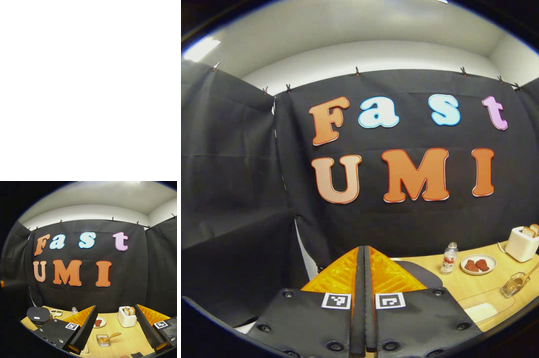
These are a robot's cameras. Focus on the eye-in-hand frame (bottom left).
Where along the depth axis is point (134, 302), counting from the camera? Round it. 30 inches
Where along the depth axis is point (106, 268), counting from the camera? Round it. 32 inches
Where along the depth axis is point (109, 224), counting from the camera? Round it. 32 inches
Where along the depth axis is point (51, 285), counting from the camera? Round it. 35 inches
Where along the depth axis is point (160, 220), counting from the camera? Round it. 31 inches
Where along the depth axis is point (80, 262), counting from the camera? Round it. 33 inches
